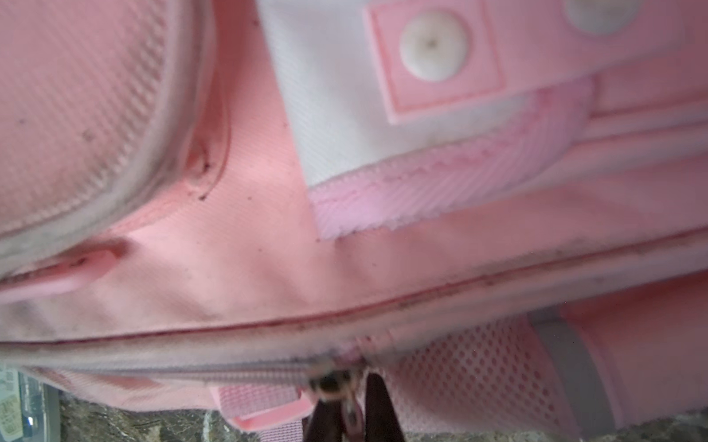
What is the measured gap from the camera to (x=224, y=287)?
3.25 inches

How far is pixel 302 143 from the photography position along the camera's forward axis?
0.205 ft

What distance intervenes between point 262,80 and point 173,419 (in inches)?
8.79

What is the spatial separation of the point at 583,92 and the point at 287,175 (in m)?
0.06

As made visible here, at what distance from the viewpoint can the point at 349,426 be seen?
0.07m

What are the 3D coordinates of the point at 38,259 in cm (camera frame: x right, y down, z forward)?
(-7.3, 0.8, 6.8)

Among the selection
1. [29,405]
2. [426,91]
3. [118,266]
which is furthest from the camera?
[29,405]

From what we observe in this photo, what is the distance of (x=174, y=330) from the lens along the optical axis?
0.09m

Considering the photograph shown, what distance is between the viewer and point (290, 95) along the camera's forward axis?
0.197 ft

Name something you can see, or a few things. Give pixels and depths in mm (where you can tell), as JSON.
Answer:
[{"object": "small clear plastic case", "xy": [17, 415]}, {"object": "bag", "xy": [252, 244], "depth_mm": 78}]

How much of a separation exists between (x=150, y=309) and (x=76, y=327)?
0.03m

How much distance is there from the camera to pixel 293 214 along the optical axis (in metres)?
0.07

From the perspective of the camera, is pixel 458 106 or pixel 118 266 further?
pixel 118 266

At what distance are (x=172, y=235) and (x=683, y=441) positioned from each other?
0.778ft

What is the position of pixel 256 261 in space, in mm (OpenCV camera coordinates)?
(-26, 10, 80)

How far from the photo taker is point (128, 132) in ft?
0.19

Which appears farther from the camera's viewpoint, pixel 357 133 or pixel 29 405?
pixel 29 405

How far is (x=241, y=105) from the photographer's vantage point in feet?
0.21
